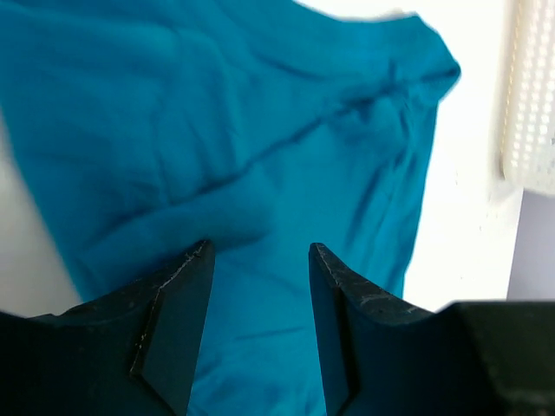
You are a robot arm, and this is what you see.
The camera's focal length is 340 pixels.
> the camera and the point at (338, 243) less than 12 in apart?
Yes
> How far does the camera sit from the point at (257, 223)?
6.6 in
> Estimate the camera's range to the point at (218, 162).
5.9 in
> What's the depth of the point at (266, 14) in this frame?
5.8 in
> Judge whether the point at (93, 129) lies more than 2.4 in away from the camera.
Yes
> nearer the camera? the point at (35, 305) or the point at (423, 177)
The point at (35, 305)
